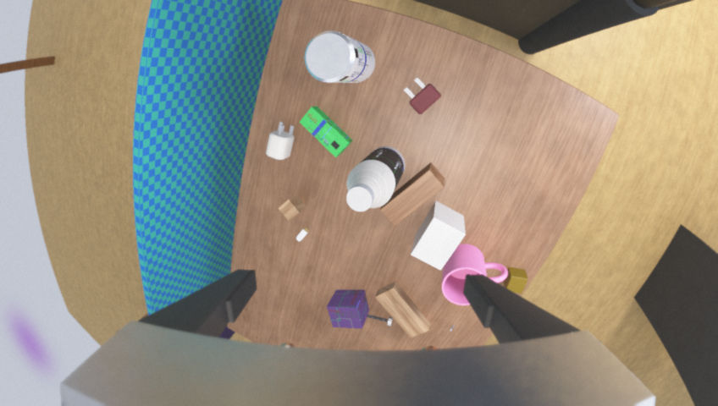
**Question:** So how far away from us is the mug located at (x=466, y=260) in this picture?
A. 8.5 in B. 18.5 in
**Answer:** B

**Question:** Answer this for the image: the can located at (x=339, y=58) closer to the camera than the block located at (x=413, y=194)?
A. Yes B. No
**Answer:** A

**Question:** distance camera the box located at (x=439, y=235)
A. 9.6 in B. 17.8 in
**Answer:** B

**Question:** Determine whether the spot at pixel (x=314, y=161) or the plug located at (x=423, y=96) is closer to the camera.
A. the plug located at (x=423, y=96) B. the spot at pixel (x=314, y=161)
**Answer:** A

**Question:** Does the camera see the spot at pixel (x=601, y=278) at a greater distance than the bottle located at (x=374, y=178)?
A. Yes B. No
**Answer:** A

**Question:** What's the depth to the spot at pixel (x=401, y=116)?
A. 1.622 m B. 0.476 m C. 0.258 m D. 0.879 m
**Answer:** B

